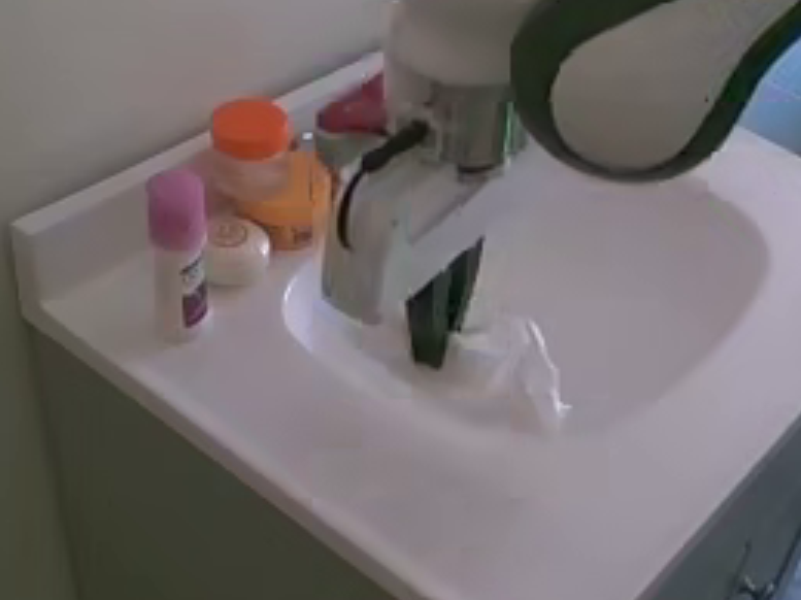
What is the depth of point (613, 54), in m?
0.49
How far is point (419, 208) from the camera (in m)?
0.63
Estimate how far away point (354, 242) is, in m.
0.62
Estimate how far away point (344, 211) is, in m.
0.60
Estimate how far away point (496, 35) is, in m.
0.59
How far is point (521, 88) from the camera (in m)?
0.53
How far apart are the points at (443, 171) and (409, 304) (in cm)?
12.0
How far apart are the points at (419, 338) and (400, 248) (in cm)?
13.0
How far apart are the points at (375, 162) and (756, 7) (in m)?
0.21
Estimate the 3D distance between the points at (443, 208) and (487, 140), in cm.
5.4
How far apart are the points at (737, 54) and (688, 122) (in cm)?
3.4
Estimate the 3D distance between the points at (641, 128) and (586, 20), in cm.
5.0
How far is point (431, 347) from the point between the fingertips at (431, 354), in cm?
2.7
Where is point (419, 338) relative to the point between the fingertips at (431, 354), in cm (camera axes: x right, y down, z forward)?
-0.6, -1.0, -2.6
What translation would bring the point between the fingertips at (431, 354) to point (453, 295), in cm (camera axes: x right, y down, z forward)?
1.6, -3.7, -3.1
